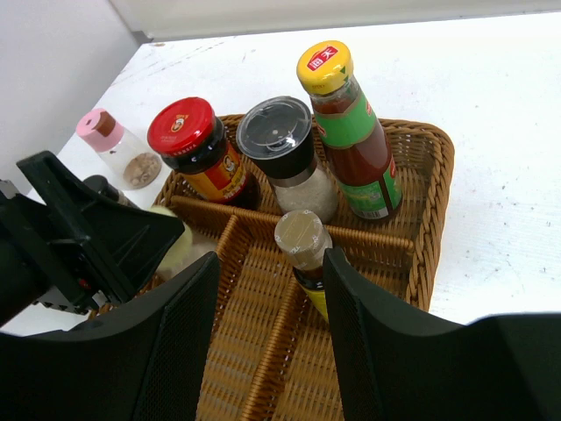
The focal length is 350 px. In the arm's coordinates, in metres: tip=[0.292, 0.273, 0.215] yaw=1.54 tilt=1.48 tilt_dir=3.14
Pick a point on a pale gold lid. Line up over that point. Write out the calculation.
Pale gold lid: at (302, 239)
Spot straight below the gripper: (347, 352)
Error right in the image: about 0.006 m (measured in the arm's xy plane; from this camera angle, the point appears left of the landing spot)
Error up in the image: about 0.027 m
Image right, in the arm's axes = (cos(yaw), sin(yaw)) = (cos(1.54), sin(1.54)) = (0.031, 1.000)
Image up, in the arm's axes = (-sin(yaw), cos(yaw)) = (-1.000, 0.031)
Move = error right * image right + error up * image up = 0.006 * (0.031, 1.000) + 0.027 * (-1.000, 0.031) = (-0.027, 0.007) m
Goal = tip + move = (0.292, 0.273) + (-0.027, 0.007) = (0.265, 0.280) m
Length of the move = sqrt((-0.027)^2 + 0.007^2) = 0.028 m
Lined up before moving (within 0.02 m)? 0.028 >= 0.02, so no
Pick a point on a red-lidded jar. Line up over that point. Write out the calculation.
Red-lidded jar: at (186, 133)
Spot straight below the gripper: (347, 352)
Error right in the image: about -0.096 m
Error up in the image: about 0.157 m
Image right, in the arm's axes = (cos(yaw), sin(yaw)) = (cos(1.54), sin(1.54)) = (0.031, 1.000)
Image up, in the arm's axes = (-sin(yaw), cos(yaw)) = (-1.000, 0.031)
Move = error right * image right + error up * image up = -0.096 * (0.031, 1.000) + 0.157 * (-1.000, 0.031) = (-0.160, -0.091) m
Goal = tip + move = (0.292, 0.273) + (-0.160, -0.091) = (0.132, 0.182) m
Length of the move = sqrt((-0.160)^2 + (-0.091)^2) = 0.184 m
Lined up before moving (within 0.02 m)? 0.184 >= 0.02, so no
